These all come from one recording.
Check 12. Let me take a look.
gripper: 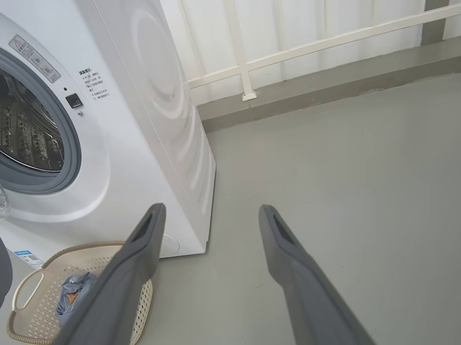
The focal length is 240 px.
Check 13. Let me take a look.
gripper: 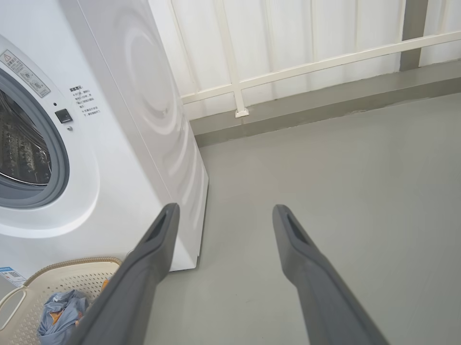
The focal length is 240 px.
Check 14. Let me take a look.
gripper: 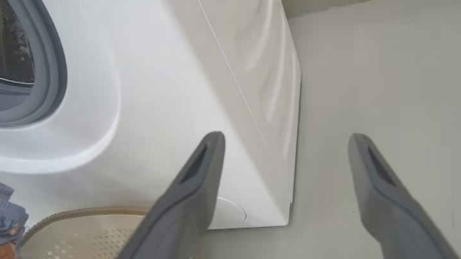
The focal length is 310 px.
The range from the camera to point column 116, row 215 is 0.505 m.
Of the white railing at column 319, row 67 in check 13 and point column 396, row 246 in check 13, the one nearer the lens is point column 396, row 246 in check 13.
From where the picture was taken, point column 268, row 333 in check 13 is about 0.452 m away.
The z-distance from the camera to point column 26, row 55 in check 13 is 0.320 m.
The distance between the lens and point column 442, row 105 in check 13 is 0.948 m.
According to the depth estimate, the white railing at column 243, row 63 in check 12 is 1.084 m from the camera.
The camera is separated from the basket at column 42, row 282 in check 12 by 0.514 m.
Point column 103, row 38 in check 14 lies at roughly 0.297 m from the camera.
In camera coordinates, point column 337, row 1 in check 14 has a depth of 0.883 m.
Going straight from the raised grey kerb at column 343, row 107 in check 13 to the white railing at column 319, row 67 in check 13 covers 0.219 m.
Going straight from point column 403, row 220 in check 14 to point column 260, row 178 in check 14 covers 0.330 m.
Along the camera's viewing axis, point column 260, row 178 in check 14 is 0.401 m out.
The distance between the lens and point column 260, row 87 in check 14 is 0.432 m.
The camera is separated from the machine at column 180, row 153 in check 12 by 0.540 m.
